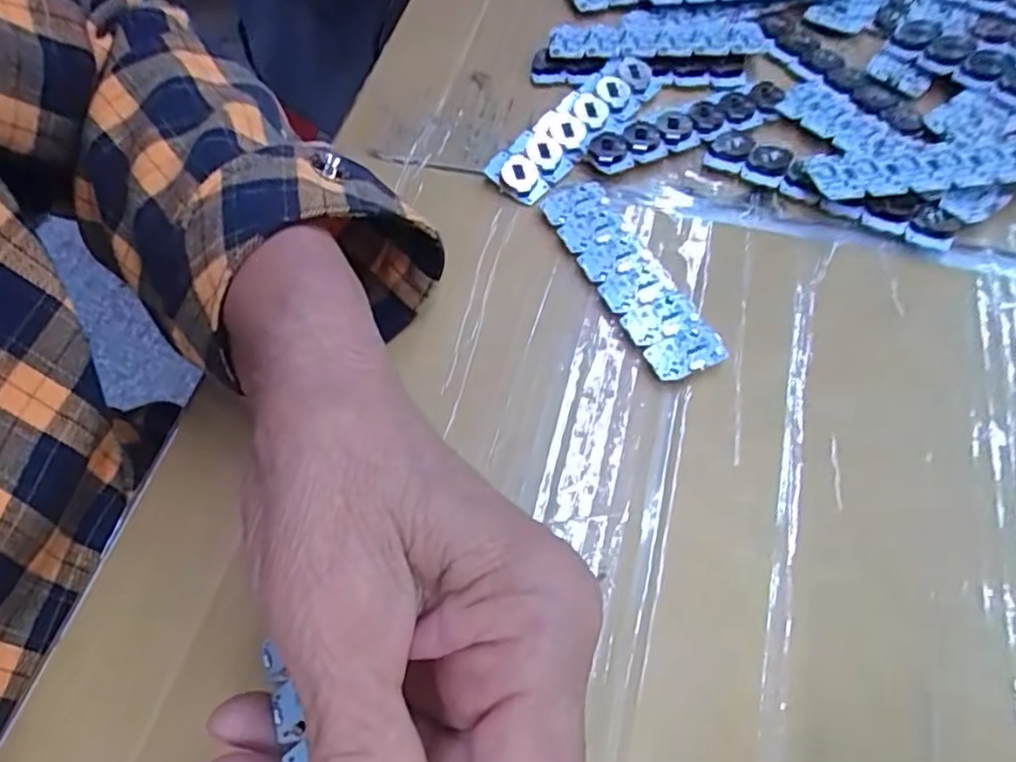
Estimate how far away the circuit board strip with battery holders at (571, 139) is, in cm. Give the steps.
Edge pixels: (502, 190), (647, 63)
Real span ~ 9.4 cm
Apparent span = sqrt((647 - 502)**2 + (190 - 63)**2) = 193 px
Focal length ~ 650 px
Depth = focal length * real span / apparent span = 650 * 9.4 / 193 = 31.7 cm
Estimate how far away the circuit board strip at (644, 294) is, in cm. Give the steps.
Edge pixels: (566, 187), (698, 371)
Real span ~ 9.5 cm
Apparent span = sqrt((698 - 566)**2 + (371 - 187)**2) = 226 px
Depth = focal length * real span / apparent span = 650 * 9.5 / 226 = 27.3 cm
